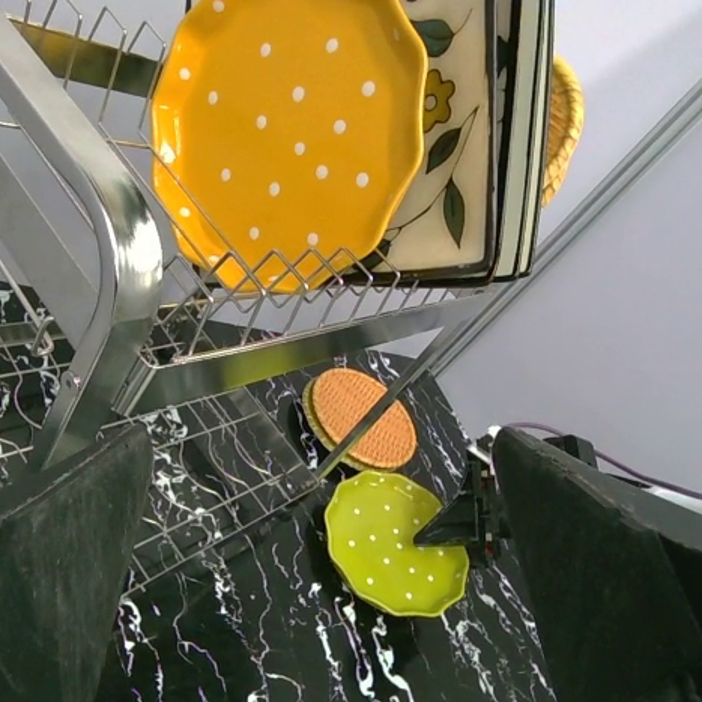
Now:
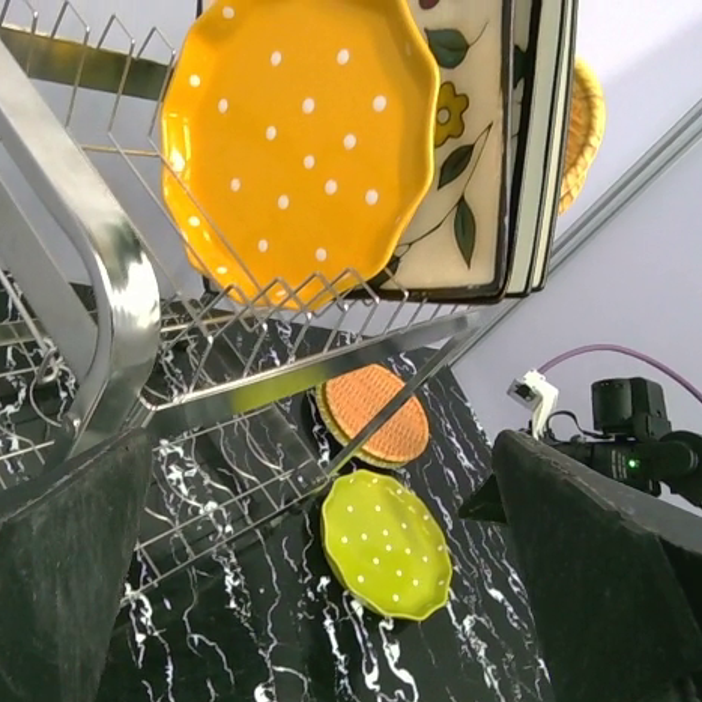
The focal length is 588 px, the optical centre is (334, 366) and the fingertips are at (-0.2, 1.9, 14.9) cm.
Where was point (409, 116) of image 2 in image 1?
[398, 100]
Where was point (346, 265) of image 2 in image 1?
[339, 245]
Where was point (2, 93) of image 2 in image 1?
[3, 53]
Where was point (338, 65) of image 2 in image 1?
[327, 54]
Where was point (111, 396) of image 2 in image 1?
[112, 352]
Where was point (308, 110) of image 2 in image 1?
[298, 98]
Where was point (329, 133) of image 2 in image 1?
[319, 119]
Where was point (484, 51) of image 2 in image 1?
[469, 39]
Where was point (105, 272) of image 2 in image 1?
[111, 227]
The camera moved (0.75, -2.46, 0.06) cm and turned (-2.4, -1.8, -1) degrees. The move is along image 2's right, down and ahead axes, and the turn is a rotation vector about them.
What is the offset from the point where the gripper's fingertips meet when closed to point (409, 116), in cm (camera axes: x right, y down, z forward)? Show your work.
Same point in image 1: (398, 100)
Lens distortion: small
Without the rotation = (398, 100) rotated by (2.4, 1.8, 1) degrees = (423, 70)
Shift in y = 70 - 116 = -46 px
Pixels from centre = 70 - 366 = -296 px
Depth = (focal length * move down - pixels from centre * move ahead) / shift = (588 * (-2.46) - (-296) * 0.06) / (-46) = (-1446.48 - (-17.76)) / (-46) = -1428.72 / (-46) = 31.1 cm
Right of the camera = (x - centre x) * depth / focal length = (409 - 334) * 31.1 / 588 = 4.0 cm
Down from the camera = (y - centre y) * depth / focal length = (116 - 366) * 31.1 / 588 = -13.2 cm
Offset = (right, down, depth) - fingertips = (4.0, -13.2, 31.1) - (-0.2, 1.9, 14.9) = (4.2, -15.1, 16.2) cm
Between the fingers? no
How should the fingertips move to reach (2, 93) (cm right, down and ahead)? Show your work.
Same point in image 1: (3, 53)
Lens distortion: small
Without the rotation = (3, 53) rotated by (2.4, 1.8, 1) degrees = (25, 21)
Shift in y = 21 - 93 = -72 px
Pixels from centre = 21 - 366 = -345 px
Depth = (focal length * move down - pixels from centre * move ahead) / shift = (588 * (-2.46) - (-345) * 0.06) / (-72) = (-1446.48 - (-20.7)) / (-72) = -1425.78 / (-72) = 19.8 cm
Right of the camera ~ -11.3 cm
Down from the camera ~ -9.4 cm
Offset = (right, down, depth) - fingertips = (-11.3, -9.4, 19.8) - (-0.2, 1.9, 14.9) = (-11.1, -11.3, 4.9) cm
Between the fingers? no
